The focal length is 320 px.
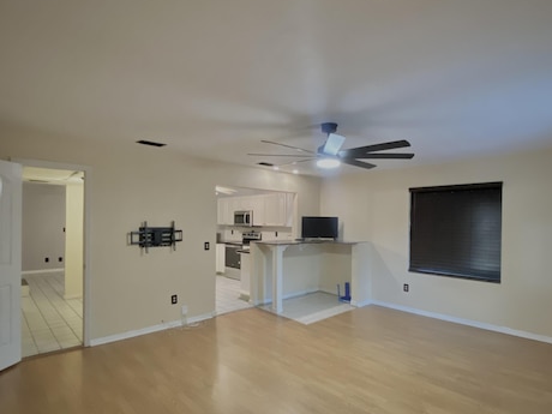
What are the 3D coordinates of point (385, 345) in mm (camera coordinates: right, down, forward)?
(1349, 1694, 3832)

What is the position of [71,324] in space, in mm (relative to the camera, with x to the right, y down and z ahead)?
(-2912, 1695, 4674)

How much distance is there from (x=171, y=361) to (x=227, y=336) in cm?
87

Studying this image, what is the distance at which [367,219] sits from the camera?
233 inches

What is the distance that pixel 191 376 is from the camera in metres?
3.08

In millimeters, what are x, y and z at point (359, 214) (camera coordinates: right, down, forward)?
(1590, 152, 6071)

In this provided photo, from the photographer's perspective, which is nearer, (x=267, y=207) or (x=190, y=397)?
(x=190, y=397)

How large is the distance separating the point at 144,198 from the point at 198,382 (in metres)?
2.42

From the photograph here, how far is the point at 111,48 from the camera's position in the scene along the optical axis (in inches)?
72.6

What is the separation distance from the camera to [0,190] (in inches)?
127

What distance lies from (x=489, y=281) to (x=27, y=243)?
10.7 meters

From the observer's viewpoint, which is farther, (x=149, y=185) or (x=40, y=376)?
(x=149, y=185)

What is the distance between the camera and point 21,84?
7.73ft

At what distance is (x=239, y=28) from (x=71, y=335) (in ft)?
14.5

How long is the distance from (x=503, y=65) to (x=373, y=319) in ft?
12.8

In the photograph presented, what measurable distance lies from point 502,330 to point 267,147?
4030mm

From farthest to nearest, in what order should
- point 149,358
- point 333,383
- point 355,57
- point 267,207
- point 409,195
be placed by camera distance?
point 267,207, point 409,195, point 149,358, point 333,383, point 355,57

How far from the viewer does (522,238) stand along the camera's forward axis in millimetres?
4129

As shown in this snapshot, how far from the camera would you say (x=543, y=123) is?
2.91m

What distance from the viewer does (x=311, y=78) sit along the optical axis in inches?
83.3

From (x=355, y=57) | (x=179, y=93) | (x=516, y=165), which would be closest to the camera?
(x=355, y=57)

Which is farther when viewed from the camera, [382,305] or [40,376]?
[382,305]

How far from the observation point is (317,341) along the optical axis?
3955 mm
